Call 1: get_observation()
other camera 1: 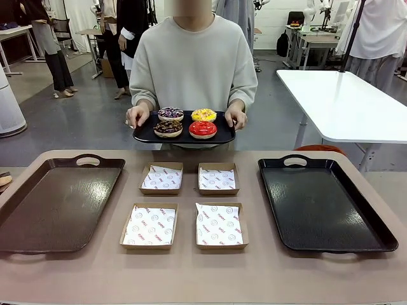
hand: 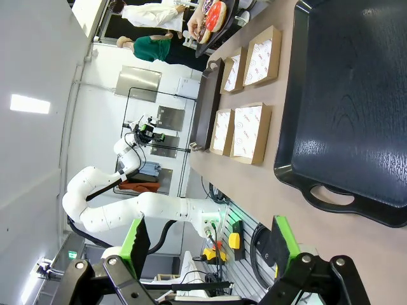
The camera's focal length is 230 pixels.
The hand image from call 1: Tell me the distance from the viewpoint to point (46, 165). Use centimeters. Approximately 291.0 centimeters
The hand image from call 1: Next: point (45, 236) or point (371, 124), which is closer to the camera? Point (371, 124)
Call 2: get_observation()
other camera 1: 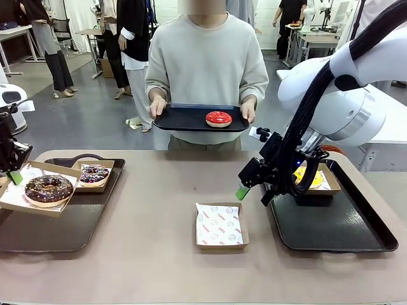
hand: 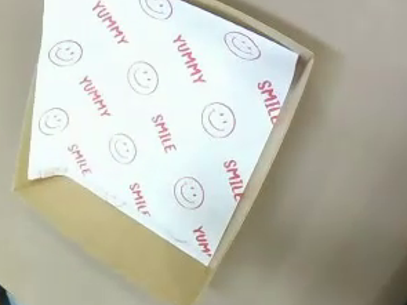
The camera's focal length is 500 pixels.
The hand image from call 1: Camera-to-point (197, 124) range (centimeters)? Approximately 112.7 centimeters
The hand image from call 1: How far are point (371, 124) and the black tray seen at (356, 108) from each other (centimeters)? Approximately 3.8 centimeters
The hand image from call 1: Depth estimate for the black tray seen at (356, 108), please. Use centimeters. Approximately 27.1 centimeters
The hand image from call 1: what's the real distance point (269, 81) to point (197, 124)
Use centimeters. Approximately 63.2 centimeters
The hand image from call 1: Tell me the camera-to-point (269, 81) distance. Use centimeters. Approximately 52.8 centimeters
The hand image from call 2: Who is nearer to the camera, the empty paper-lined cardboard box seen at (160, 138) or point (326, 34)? Point (326, 34)
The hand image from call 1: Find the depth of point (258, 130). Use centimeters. Approximately 50.6 centimeters
